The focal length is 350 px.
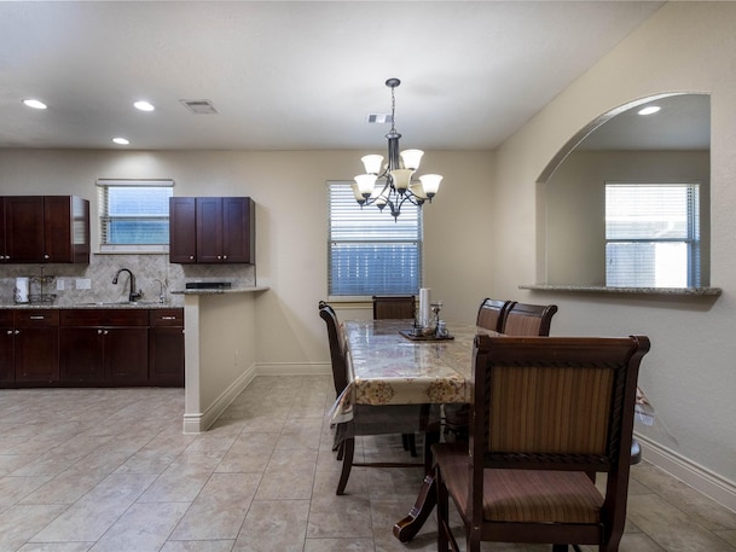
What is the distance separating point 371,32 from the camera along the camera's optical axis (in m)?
2.18

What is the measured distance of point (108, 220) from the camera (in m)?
4.27

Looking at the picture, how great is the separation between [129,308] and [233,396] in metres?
1.51

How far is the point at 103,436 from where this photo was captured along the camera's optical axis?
8.47 ft

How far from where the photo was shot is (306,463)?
85.8 inches

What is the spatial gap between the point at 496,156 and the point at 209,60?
3.28m

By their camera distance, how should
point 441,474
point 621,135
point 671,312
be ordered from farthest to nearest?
point 621,135
point 671,312
point 441,474

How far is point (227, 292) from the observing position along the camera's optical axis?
9.60ft

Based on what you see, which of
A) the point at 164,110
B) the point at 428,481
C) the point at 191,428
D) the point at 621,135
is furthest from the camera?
the point at 621,135

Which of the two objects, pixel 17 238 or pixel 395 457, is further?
pixel 17 238

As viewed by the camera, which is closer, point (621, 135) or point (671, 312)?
point (671, 312)

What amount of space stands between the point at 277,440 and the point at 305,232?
97.7 inches

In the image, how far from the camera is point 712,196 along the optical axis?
181 centimetres

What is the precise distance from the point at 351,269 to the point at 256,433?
2233mm

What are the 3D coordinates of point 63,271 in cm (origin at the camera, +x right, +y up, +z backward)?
(-364, 6, -418)

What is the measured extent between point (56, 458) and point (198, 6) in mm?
2925

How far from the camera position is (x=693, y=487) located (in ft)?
6.21

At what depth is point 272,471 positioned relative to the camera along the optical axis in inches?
82.1

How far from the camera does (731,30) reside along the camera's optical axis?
1689mm

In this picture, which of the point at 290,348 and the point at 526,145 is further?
the point at 290,348

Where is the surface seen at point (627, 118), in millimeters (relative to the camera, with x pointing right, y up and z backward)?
(2526, 1527, -3397)

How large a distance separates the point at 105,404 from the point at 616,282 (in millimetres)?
5721

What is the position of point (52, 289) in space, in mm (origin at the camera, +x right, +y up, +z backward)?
(-3761, -159, -4173)
